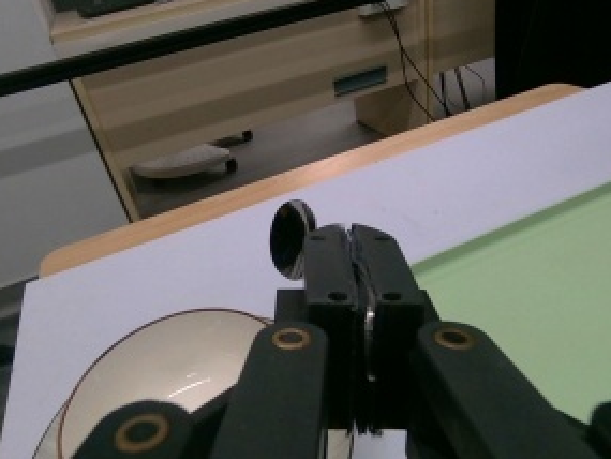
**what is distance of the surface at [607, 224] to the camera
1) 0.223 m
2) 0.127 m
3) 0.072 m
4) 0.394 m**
4

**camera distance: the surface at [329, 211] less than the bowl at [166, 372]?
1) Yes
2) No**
2

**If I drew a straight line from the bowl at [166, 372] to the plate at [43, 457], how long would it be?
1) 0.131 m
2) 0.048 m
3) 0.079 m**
3

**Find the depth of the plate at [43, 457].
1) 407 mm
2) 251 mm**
2

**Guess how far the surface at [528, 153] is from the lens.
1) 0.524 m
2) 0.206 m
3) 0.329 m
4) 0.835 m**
1

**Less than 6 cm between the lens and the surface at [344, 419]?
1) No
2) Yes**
1

